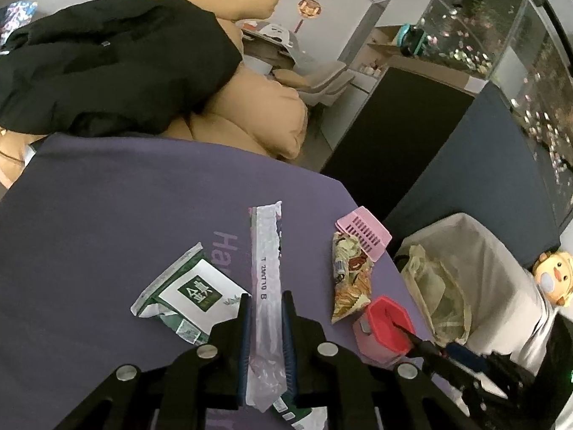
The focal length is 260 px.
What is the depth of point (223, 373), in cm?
7.0
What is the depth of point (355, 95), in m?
2.39
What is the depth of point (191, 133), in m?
0.52
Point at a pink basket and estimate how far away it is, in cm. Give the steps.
Pixel: (361, 224)
Edge pixels: (347, 214), (385, 249)
Span in pixels = √((385 − 347)² + (249 − 214)²) = 52 px
True span ≈ 7.3 cm
Depth = focal length × true span / span in pixels = 260 × 7.3 / 52 = 36.5 cm
